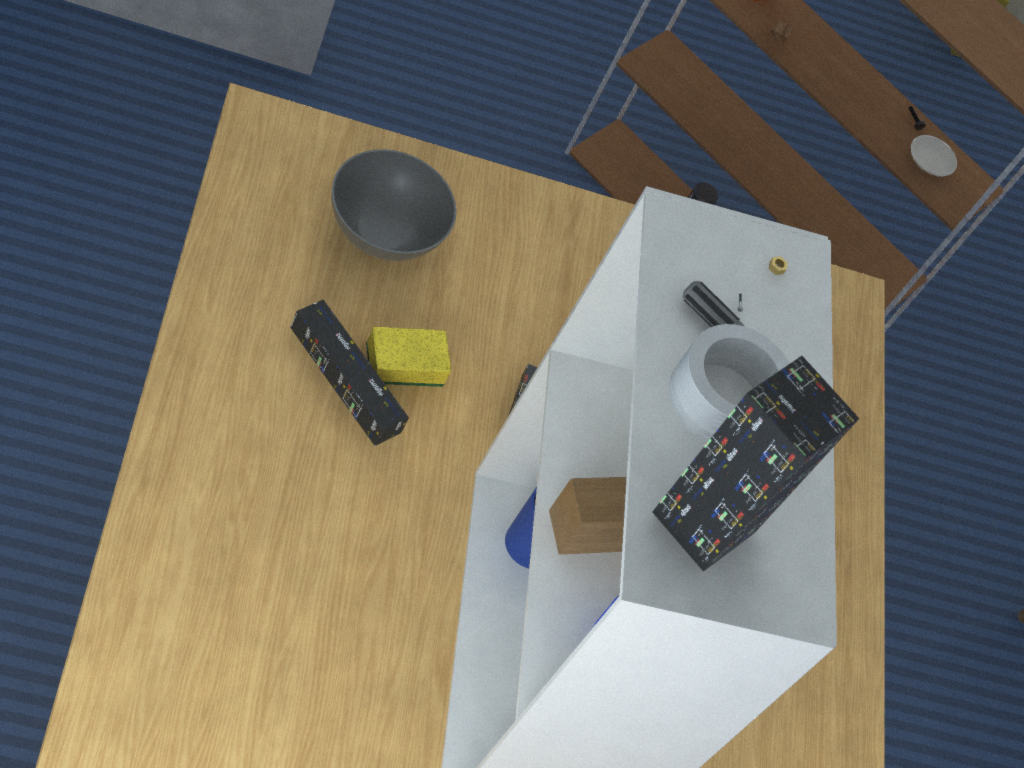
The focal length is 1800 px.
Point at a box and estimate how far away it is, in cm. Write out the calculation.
Position in the image: (754, 462)
Edges: (717, 431), (787, 495)
Span in the image = √((787 − 717)² + (495 − 431)²) = 95 px
Actual span ≈ 8.0 cm
Distance = focal length × actual span / span in the image = 1800 × 8.0 / 95 = 151.6 cm
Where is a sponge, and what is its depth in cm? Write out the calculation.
Position in the image: (409, 356)
Edges: (367, 355), (449, 358)
Span in the image = √((449 − 367)² + (358 − 355)²) = 82 px
Actual span ≈ 10.5 cm
Distance = focal length × actual span / span in the image = 1800 × 10.5 / 82 = 230.5 cm
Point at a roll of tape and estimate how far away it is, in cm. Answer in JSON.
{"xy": [725, 352], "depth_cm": 168.2}
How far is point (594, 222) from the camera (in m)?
2.552
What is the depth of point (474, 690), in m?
2.109
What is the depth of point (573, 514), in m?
1.850
